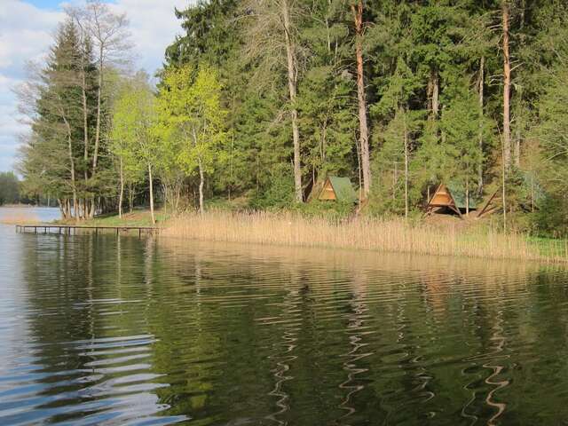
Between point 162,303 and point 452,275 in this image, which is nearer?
point 162,303

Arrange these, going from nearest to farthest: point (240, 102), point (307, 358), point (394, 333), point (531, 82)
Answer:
point (307, 358) < point (394, 333) < point (531, 82) < point (240, 102)

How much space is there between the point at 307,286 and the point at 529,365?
6.14 m

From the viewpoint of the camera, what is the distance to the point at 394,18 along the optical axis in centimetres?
3098

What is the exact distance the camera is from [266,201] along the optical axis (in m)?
33.6

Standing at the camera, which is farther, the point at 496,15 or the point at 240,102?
the point at 240,102

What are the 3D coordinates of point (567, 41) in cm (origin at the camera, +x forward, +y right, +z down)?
(2164, 1078, -653)

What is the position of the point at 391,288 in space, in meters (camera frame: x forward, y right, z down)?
(11.66, 2.21, 1.55)

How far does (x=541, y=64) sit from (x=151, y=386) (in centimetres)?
2540

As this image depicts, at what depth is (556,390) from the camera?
5367mm

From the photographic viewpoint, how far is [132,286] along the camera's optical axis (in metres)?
11.9

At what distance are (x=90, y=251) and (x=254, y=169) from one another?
1795 cm

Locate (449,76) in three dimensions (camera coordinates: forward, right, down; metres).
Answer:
(28.84, 8.39, -6.90)

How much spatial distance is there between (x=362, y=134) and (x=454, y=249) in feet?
40.2

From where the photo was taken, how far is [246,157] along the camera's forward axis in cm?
3684

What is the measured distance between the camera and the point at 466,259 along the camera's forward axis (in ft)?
57.8

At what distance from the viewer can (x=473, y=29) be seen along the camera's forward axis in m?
25.3

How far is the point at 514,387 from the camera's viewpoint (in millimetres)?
5438

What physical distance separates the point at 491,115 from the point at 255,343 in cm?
2759

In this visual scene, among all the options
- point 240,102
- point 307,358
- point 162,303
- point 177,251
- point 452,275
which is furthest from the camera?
point 240,102

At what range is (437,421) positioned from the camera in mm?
4605

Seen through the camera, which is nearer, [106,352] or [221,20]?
[106,352]

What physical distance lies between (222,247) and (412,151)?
43.4 feet
